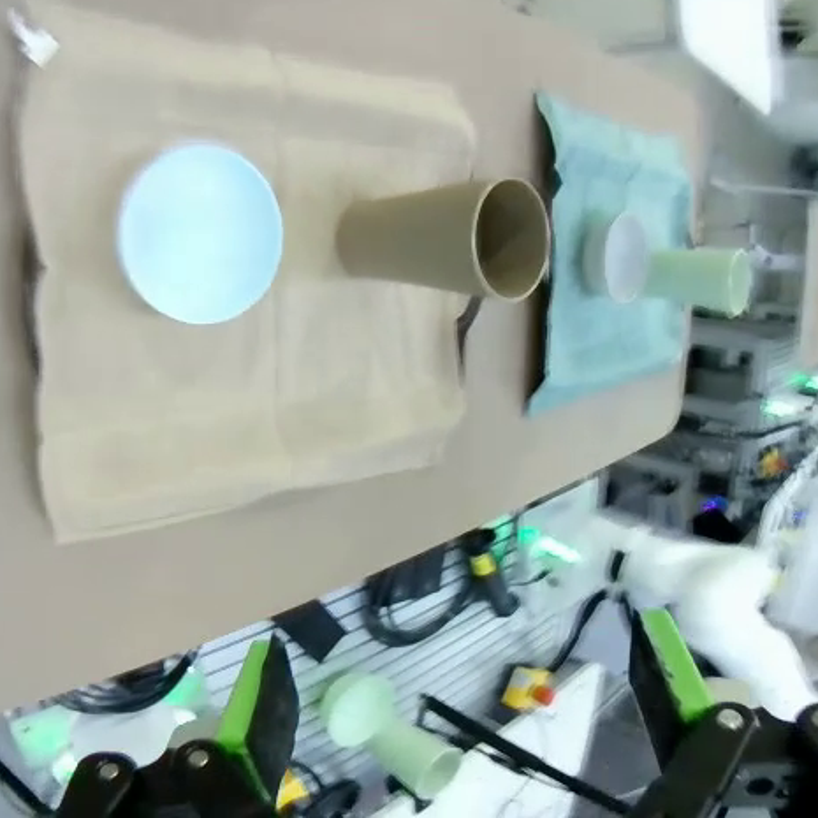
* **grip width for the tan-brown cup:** 7.1cm
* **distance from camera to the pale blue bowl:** 38.7cm
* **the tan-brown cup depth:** 41.1cm
